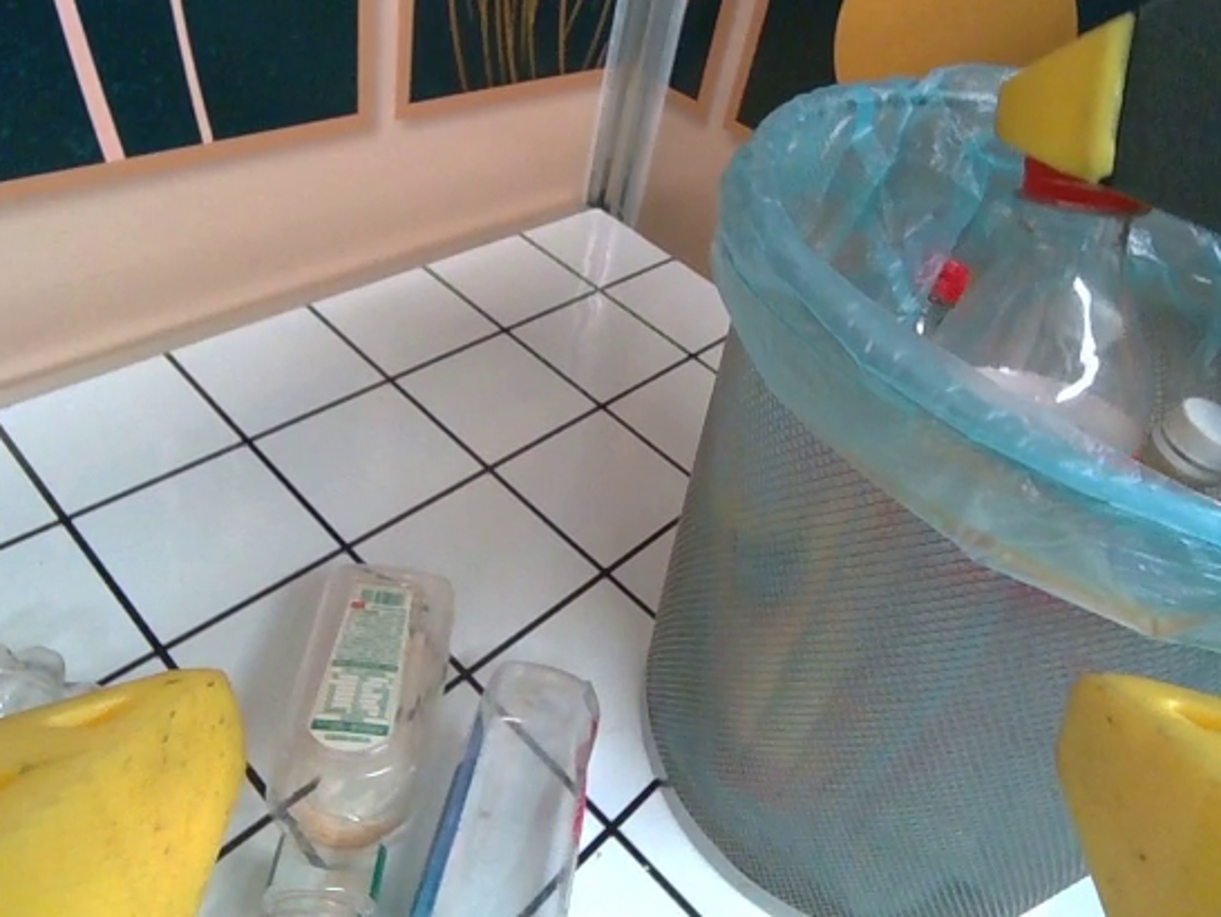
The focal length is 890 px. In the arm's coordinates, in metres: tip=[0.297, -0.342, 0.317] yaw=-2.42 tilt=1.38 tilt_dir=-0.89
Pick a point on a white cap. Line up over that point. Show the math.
White cap: pixel (1201, 439)
Spot straight below the gripper: below the picture
Error right in the picture ≈ 0.240 m
Error up in the picture ≈ 0.208 m
Picture right, in the arm's axes = (cos(yaw), sin(yaw)) = (cos(-2.42), sin(-2.42)) = (-0.751, -0.661)
Picture up, in the arm's axes = (-sin(yaw), cos(yaw)) = (0.661, -0.751)
Move = error right · picture right + error up · picture up = 0.240 · (-0.751, -0.661) + 0.208 · (0.661, -0.751) = (-0.043, -0.315) m
Goal = tip + move = (0.297, -0.342) + (-0.043, -0.315) = (0.254, -0.657) m
Length of the move = √((-0.043)² + (-0.315)²) = 0.318 m
Lined up before the move (within 0.02 m)? 0.318 ≥ 0.02, so no
